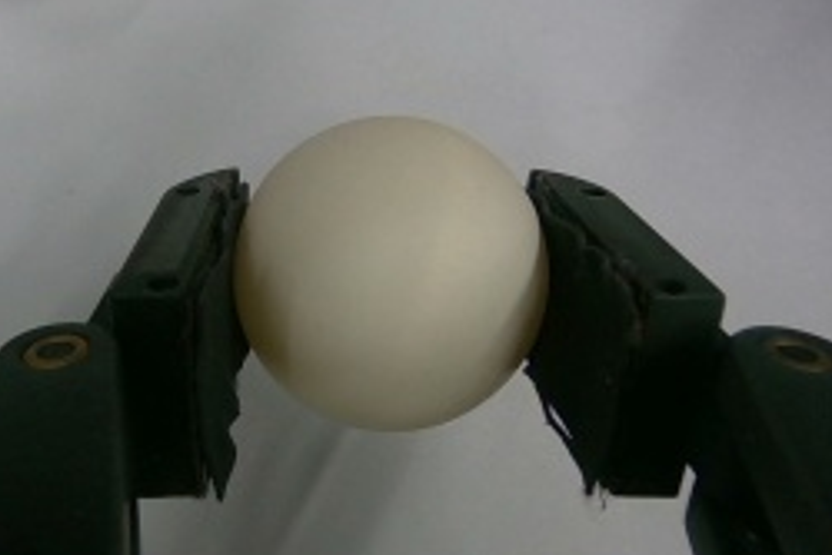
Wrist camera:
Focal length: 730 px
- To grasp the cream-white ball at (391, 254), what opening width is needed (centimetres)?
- Approximately 3.4 cm.
